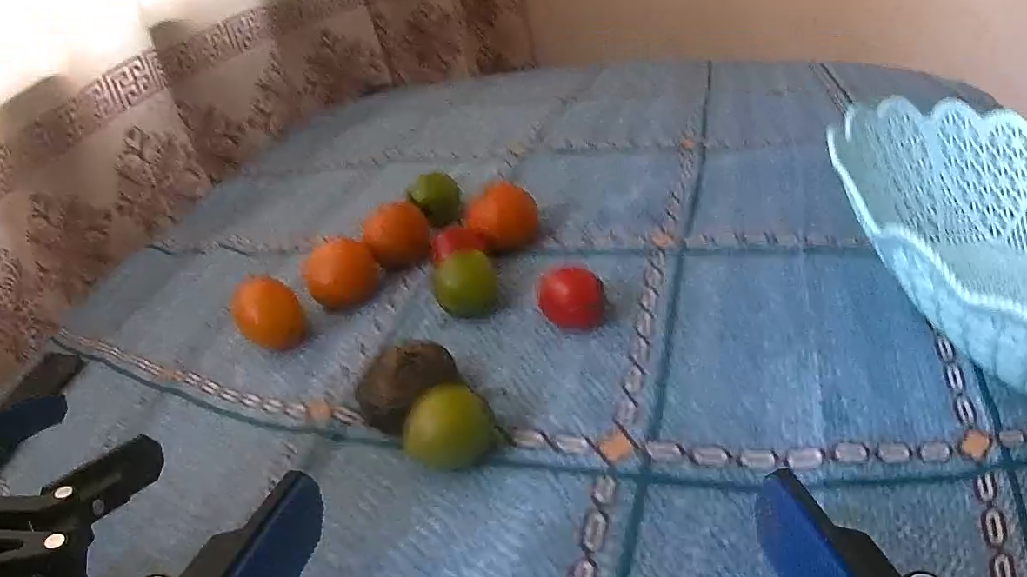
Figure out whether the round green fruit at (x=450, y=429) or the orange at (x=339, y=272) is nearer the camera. round green fruit
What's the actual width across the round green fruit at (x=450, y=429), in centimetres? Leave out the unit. 3.1
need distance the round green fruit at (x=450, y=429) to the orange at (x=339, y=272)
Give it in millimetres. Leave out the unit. 133
